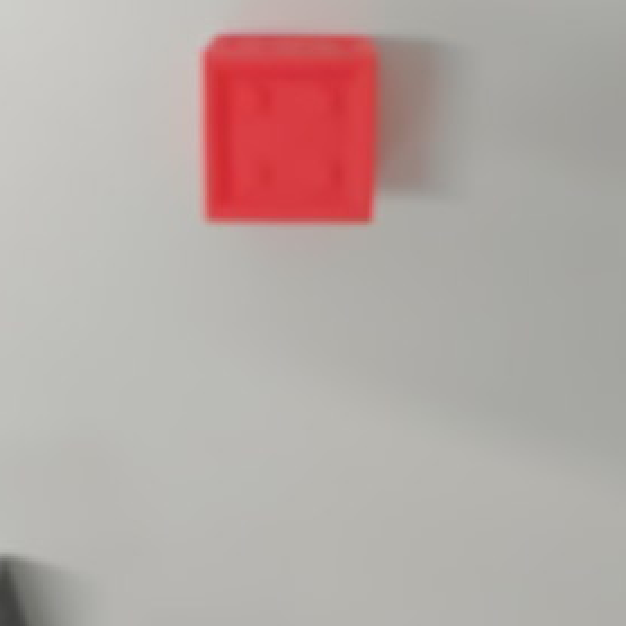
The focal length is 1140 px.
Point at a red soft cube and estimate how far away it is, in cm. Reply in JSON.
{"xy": [289, 97], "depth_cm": 35.4}
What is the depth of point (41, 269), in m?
0.422
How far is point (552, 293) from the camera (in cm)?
42.3
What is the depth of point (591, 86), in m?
0.402
